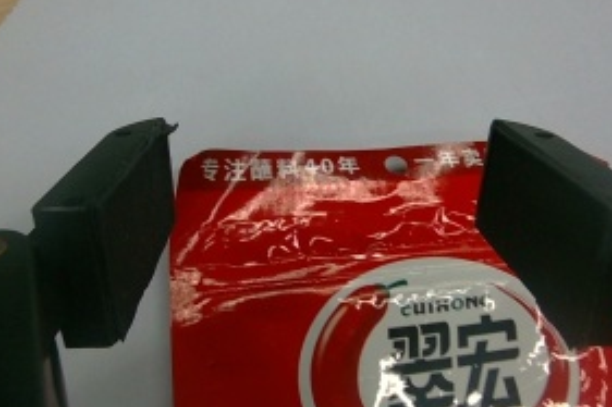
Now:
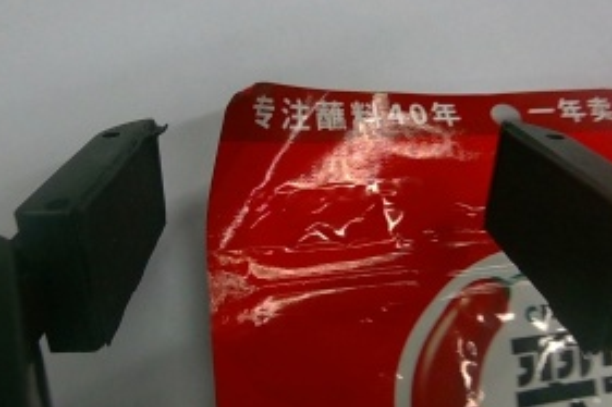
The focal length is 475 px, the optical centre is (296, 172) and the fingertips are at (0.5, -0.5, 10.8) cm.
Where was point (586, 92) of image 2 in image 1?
[460, 145]
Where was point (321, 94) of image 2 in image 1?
[254, 154]
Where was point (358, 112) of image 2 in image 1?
[281, 165]
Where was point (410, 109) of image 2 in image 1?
[321, 163]
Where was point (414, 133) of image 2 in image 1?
[324, 180]
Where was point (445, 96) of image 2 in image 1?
[348, 151]
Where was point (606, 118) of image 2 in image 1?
[474, 164]
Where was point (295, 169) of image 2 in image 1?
[233, 209]
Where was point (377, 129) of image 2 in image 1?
[296, 178]
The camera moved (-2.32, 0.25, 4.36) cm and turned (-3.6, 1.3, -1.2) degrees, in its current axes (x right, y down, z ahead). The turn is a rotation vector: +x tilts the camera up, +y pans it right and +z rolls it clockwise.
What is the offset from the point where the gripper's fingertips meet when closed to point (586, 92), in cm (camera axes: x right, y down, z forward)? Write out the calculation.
Match in image 1: (460, 145)
Lens distortion: small
Without the rotation = (460, 145) rotated by (3.6, -1.3, 1.2) degrees = (450, 119)
Shift in x = 450 - 586 = -136 px
Pixels from centre = 450 - 296 = 154 px
Depth = (focal length * move right - pixels from centre * move ahead) / shift = (475 * (-2.32) - 154 * 4.36) / (-136) = (-1102 - 671.44) / (-136) = -1773.44 / (-136) = 13.0 cm
Right of the camera: about 8.1 cm
Down from the camera: about -2.2 cm
Offset = (right, down, depth) - fingertips = (8.1, -2.2, 13.0) - (0.5, -0.5, 10.8) = (7.6, -1.7, 2.2) cm
Between the fingers? no
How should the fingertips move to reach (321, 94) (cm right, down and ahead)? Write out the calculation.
Match in image 1: (254, 154)
Lens distortion: small
Without the rotation = (254, 154) rotated by (3.6, -1.3, 1.2) degrees = (244, 123)
Shift in x = 244 - 321 = -77 px
Pixels from centre = 244 - 296 = -52 px
Depth = (focal length * move right - pixels from centre * move ahead) / shift = (475 * (-2.32) - (-52) * 4.36) / (-77) = (-1102 - (-226.72)) / (-77) = -875.28 / (-77) = 11.4 cm
Right of the camera = (x - centre x) * depth / focal length = (321 - 296) * 11.4 / 475 = 0.6 cm
Down from the camera = (y - centre y) * depth / focal length = (94 - 172) * 11.4 / 475 = -1.9 cm
Offset = (right, down, depth) - fingertips = (0.6, -1.9, 11.4) - (0.5, -0.5, 10.8) = (0.1, -1.4, 0.6) cm
Between the fingers? maybe
